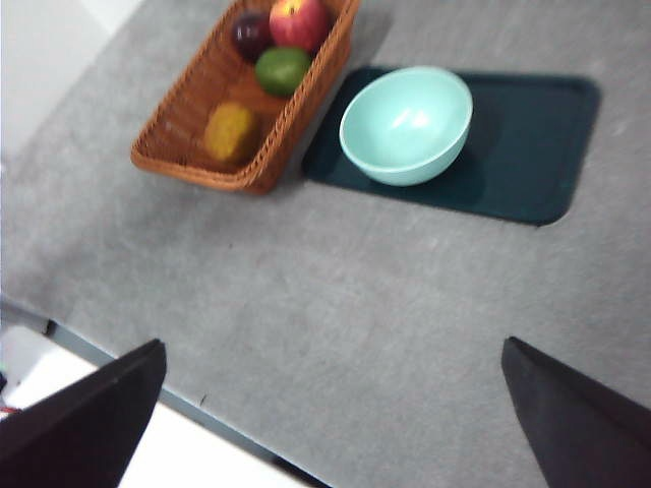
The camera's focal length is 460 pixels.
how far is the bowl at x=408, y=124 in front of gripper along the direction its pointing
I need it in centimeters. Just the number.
36.7
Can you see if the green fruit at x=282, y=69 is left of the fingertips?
Yes
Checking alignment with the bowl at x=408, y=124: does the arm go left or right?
right
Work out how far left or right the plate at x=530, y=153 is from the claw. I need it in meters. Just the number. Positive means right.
0.176
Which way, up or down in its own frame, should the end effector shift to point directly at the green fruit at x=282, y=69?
up
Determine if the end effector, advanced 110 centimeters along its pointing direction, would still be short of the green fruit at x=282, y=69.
No
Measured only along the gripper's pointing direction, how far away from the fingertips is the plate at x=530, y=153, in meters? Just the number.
0.310
